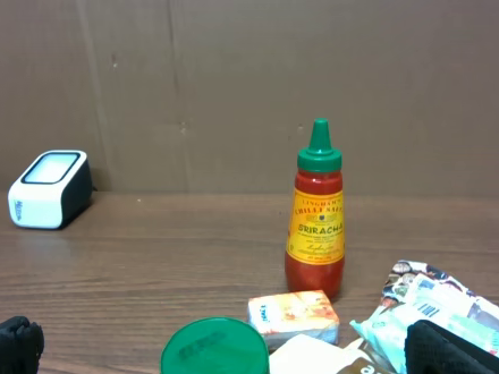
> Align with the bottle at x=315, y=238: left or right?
Right, no doubt.
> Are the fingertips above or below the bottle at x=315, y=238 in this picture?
In the picture, the fingertips are below the bottle at x=315, y=238.
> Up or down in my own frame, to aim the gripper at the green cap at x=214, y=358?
Move down.
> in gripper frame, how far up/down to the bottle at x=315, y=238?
The gripper should go 108 mm down.
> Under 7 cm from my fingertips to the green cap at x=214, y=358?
No.
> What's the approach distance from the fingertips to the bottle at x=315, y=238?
Something like 237 mm.
